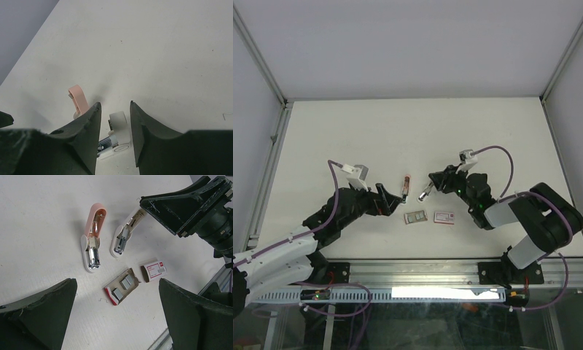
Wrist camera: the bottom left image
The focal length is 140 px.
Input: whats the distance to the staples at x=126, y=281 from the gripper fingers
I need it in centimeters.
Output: 13.5 centimeters
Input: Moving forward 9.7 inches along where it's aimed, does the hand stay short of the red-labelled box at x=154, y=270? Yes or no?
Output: No
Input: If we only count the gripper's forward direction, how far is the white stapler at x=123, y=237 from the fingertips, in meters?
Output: 0.145 meters
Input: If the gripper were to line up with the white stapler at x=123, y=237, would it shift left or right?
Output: Right
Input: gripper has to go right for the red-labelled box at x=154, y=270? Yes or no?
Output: Yes
